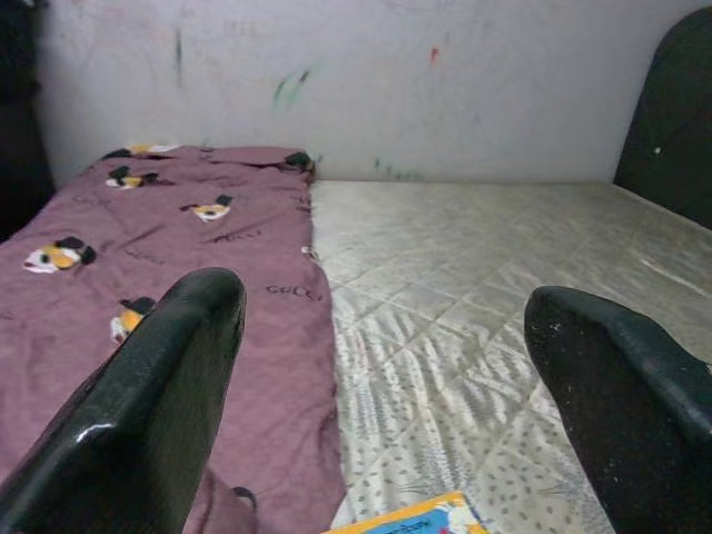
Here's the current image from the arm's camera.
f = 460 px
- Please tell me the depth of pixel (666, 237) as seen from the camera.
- It's 1.167 meters away.
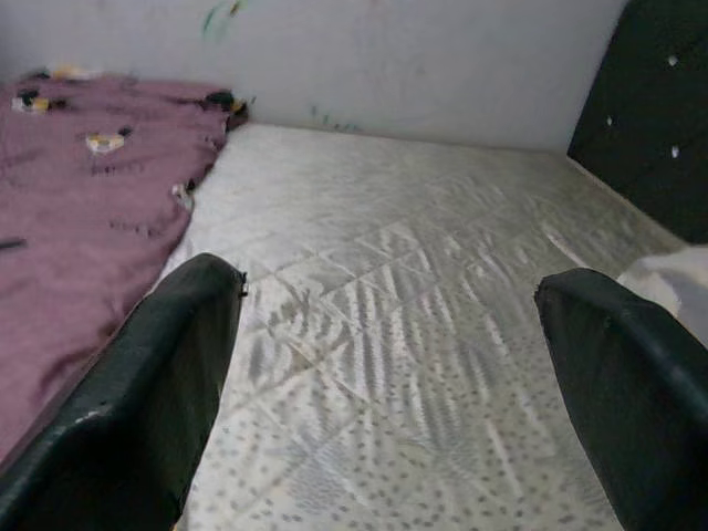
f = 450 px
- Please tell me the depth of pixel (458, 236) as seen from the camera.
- It's 0.925 meters away.
